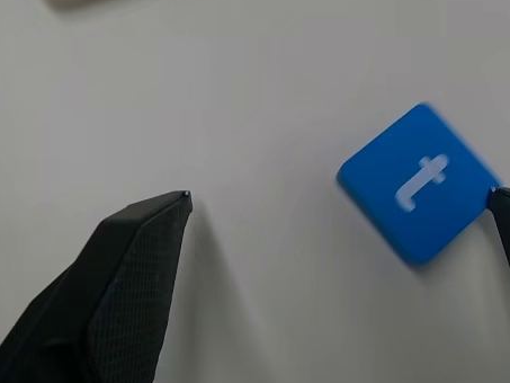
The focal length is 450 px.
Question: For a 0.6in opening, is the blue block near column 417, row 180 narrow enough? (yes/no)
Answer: No

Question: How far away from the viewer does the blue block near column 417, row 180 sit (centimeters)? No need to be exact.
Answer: 11cm

